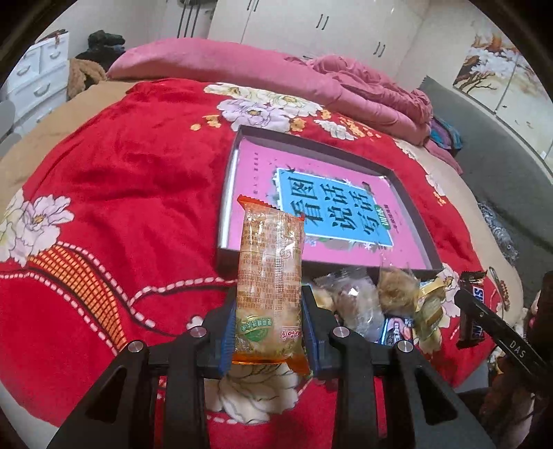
> Estimate the distance from the camera to the spot at pixel (412, 117). In cm, please.
Approximately 76.8 centimetres.
> Estimate the distance from the camera to the spot at pixel (293, 239). In cm, please.
Approximately 11.9 centimetres.
> Estimate the distance from the camera to the spot at pixel (199, 236). In cm, please.
Approximately 19.5 centimetres.
> Estimate the distance from the camera to the spot at pixel (213, 130). In cm, please.
Approximately 31.3 centimetres.
> Estimate the distance from the camera to the spot at pixel (214, 338). In cm, please.
Approximately 7.4 centimetres.
> Estimate the distance from the camera to the spot at pixel (328, 201). In cm, please.
Approximately 28.4 centimetres.
> In this picture, how far from the camera is the spot at pixel (304, 84) in cm?
Maybe 54.9 centimetres.
> What distance is there between the spot at pixel (328, 201) and the spot at pixel (293, 239) in cm?
It's about 18.4 centimetres.
